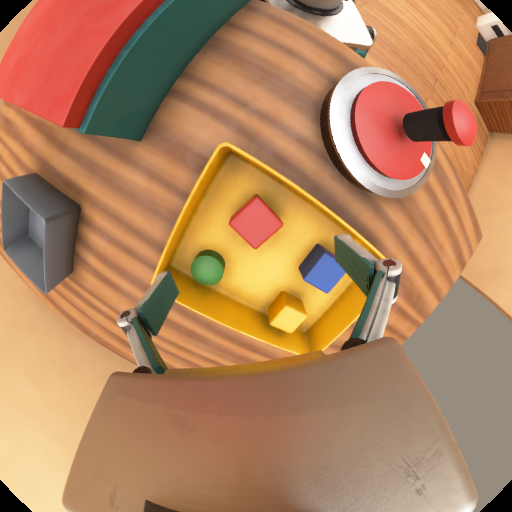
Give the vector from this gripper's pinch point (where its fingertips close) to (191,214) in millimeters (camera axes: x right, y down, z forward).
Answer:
(-82, -63, 86)

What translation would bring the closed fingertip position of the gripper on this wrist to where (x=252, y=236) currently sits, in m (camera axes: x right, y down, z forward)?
(-0.001, -0.032, 0.077)

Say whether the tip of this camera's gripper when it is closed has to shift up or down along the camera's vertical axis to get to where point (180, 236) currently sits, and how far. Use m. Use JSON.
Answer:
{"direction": "up", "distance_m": 0.035}

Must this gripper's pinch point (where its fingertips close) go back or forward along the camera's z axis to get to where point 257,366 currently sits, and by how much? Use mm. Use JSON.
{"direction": "back", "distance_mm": 117}

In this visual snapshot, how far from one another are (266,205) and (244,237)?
0.155ft

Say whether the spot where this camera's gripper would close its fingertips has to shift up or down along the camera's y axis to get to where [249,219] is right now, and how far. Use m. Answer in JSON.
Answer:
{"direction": "up", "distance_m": 0.052}

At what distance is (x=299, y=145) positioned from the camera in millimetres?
239

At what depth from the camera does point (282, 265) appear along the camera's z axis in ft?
1.003

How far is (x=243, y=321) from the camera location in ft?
0.965

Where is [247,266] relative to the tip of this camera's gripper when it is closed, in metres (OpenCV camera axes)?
(-0.009, 0.007, 0.133)

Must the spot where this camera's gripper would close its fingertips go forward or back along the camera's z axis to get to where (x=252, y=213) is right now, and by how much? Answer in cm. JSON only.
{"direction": "forward", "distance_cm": 6.6}

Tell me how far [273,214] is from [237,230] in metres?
0.047

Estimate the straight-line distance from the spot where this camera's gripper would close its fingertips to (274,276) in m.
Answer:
0.146

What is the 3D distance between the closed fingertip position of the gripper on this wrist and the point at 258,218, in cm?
8.7

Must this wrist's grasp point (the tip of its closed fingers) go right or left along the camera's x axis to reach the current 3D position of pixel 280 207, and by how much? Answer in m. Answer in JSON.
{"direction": "right", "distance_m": 0.036}

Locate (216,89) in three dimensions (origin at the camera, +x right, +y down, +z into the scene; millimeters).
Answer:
(-52, -219, 204)

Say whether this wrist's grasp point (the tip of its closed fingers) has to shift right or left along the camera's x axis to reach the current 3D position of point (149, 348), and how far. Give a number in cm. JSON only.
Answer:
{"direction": "left", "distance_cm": 5.0}

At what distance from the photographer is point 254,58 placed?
0.605 feet

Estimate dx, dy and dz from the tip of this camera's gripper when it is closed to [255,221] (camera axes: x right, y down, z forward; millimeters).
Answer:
(3, -50, 70)

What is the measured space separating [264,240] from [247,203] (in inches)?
1.97
